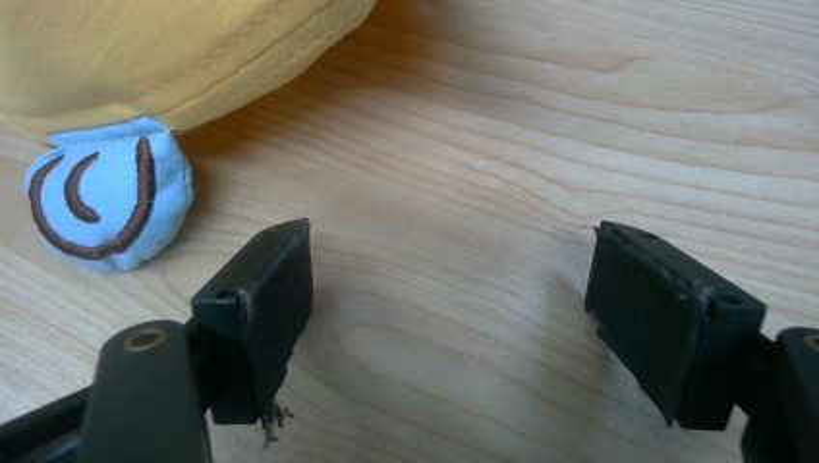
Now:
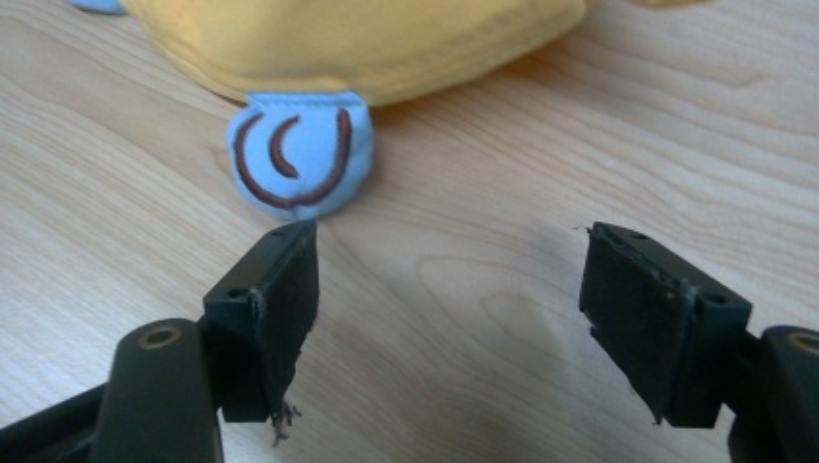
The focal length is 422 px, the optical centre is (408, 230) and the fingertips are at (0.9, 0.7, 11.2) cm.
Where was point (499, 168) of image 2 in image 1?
[357, 184]
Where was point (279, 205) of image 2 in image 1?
[87, 256]
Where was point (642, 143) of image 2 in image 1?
[512, 139]
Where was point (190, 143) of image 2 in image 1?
[7, 200]
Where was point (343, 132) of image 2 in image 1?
[143, 163]
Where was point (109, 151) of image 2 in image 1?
out of view
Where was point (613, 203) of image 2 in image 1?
[483, 205]
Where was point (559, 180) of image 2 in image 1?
[423, 188]
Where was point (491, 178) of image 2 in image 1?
[347, 196]
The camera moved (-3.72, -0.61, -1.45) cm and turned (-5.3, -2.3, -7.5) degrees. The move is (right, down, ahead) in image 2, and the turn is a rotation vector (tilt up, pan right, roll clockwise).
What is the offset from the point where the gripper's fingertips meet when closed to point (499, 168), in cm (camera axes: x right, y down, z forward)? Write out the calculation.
Same point in image 1: (357, 184)
Lens distortion: small
Without the rotation = (357, 184) rotated by (5.3, 2.3, 7.5) degrees = (383, 139)
Parallax in x = 383 - 499 = -116 px
Pixels from centre = 383 - 408 = -25 px
Depth = (focal length · move right - pixels from centre · move ahead) / parallax = (422 · (-3.72) - (-25) · (-1.45)) / (-116) = (-1569.84 - 36.25) / (-116) = -1606.09 / (-116) = 13.8 cm
Right of the camera = (x - centre x) · depth / focal length = (499 - 408) · 13.8 / 422 = 3.0 cm
Down from the camera = (y - centre y) · depth / focal length = (168 - 230) · 13.8 / 422 = -2.0 cm
From the fingertips = (right, down, depth) - fingertips = (3.0, -2.0, 13.8) - (0.9, 0.7, 11.2) = (2.1, -2.7, 2.6) cm
Would the fingertips close on that exact spot? no
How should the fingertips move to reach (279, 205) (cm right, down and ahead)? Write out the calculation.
Same point in image 1: (87, 256)
Lens distortion: small
Without the rotation = (87, 256) rotated by (5.3, 2.3, 7.5) degrees = (114, 177)
Parallax in x = 114 - 279 = -165 px
Pixels from centre = 114 - 408 = -294 px
Depth = (focal length · move right - pixels from centre · move ahead) / parallax = (422 · (-3.72) - (-294) · (-1.45)) / (-165) = (-1569.84 - 426.3) / (-165) = -1996.14 / (-165) = 12.1 cm
Right of the camera = (x - centre x) · depth / focal length = (279 - 408) · 12.1 / 422 = -3.7 cm
Down from the camera = (y - centre y) · depth / focal length = (205 - 230) · 12.1 / 422 = -0.7 cm
From the fingertips = (right, down, depth) - fingertips = (-3.7, -0.7, 12.1) - (0.9, 0.7, 11.2) = (-4.6, -1.4, 0.9) cm
Would the fingertips close on that exact spot? maybe
